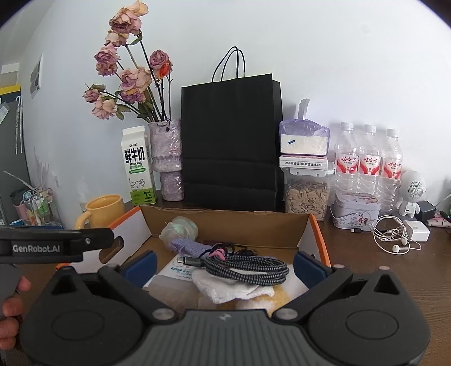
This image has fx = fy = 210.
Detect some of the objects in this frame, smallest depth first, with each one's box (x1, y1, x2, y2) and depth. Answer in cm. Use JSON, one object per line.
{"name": "coiled black braided cable", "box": [204, 255, 289, 286], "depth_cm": 18.6}
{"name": "white wired earphones", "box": [369, 215, 421, 255], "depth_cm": 32.9}
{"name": "open cardboard box", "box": [132, 206, 330, 271], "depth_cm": 35.0}
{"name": "clear plastic water bottle", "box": [376, 129, 403, 214], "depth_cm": 37.7}
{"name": "yellow mug", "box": [75, 195, 125, 229], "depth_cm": 39.0}
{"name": "clear plastic water bottle", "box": [356, 124, 381, 196], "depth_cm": 40.8}
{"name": "clear plastic water bottle", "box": [333, 122, 358, 192], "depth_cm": 42.7}
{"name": "clear plastic food container", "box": [283, 163, 335, 221], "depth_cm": 42.9}
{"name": "black paper bag", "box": [182, 74, 283, 211], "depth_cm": 48.4}
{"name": "flower vase", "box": [149, 120, 182, 173], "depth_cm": 53.3}
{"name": "milk carton", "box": [121, 126, 156, 206], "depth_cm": 53.4}
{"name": "flower vase", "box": [160, 171, 184, 202], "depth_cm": 60.2}

